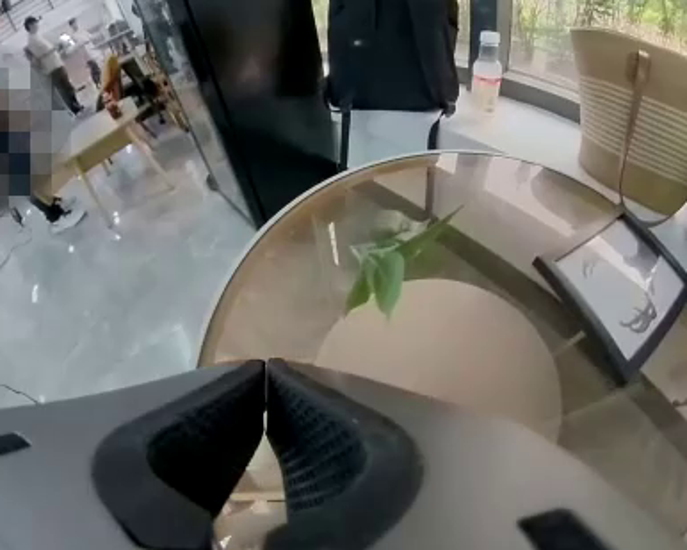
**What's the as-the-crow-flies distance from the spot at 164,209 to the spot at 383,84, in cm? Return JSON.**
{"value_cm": 123.0}

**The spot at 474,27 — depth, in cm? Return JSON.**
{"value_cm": 56.1}

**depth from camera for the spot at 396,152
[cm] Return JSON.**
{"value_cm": 79.9}

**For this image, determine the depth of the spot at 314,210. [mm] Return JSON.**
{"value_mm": 401}

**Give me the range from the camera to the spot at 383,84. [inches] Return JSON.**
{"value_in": 24.3}

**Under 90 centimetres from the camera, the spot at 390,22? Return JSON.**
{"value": true}

